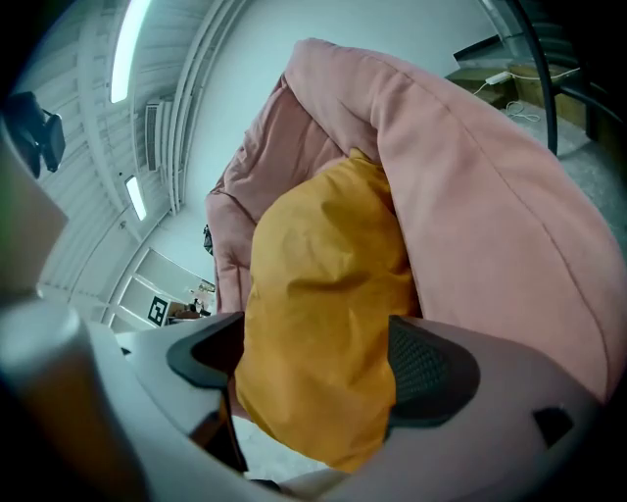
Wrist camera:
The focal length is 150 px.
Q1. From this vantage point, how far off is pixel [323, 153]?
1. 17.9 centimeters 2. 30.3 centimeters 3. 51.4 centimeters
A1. 2. 30.3 centimeters

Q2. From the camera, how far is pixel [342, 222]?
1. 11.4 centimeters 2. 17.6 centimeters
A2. 2. 17.6 centimeters

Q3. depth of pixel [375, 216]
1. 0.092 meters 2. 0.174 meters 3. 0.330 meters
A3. 2. 0.174 meters

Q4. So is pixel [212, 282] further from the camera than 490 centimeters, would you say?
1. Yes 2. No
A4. 2. No

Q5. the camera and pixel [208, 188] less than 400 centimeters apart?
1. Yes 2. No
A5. 1. Yes

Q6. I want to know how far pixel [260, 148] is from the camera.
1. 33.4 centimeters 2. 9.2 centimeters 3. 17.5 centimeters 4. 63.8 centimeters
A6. 1. 33.4 centimeters

